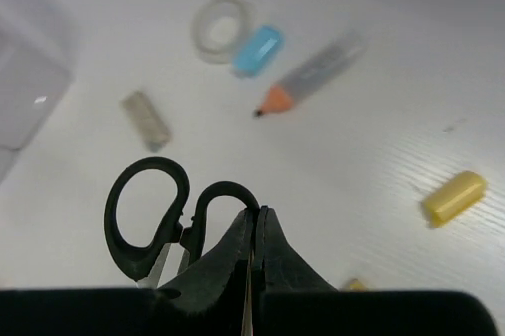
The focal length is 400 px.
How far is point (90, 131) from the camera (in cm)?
35.8
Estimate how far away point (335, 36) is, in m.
0.318
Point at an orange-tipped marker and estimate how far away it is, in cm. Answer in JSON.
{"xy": [308, 78], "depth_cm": 30.6}
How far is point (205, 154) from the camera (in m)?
0.328
